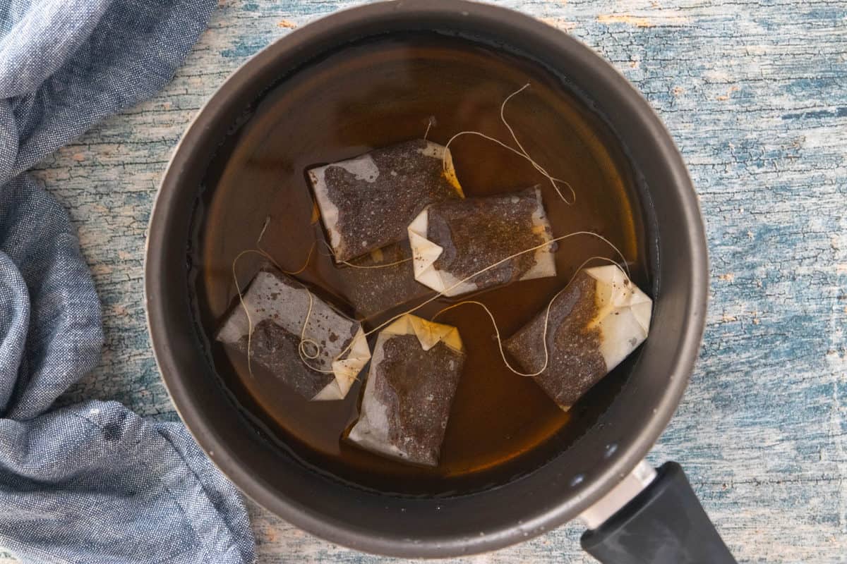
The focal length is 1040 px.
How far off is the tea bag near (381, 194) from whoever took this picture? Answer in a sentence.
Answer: The tea bag near (381, 194) is at a depth of 43.8 centimeters.
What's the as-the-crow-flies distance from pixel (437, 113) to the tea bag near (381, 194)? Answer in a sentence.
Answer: The distance separating pixel (437, 113) and the tea bag near (381, 194) is roughly 4.3 centimeters.
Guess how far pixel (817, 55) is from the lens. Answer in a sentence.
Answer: From the lens, pixel (817, 55) is about 46.1 centimeters away.
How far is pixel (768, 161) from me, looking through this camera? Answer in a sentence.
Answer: Pixel (768, 161) is at a depth of 46.1 centimeters.
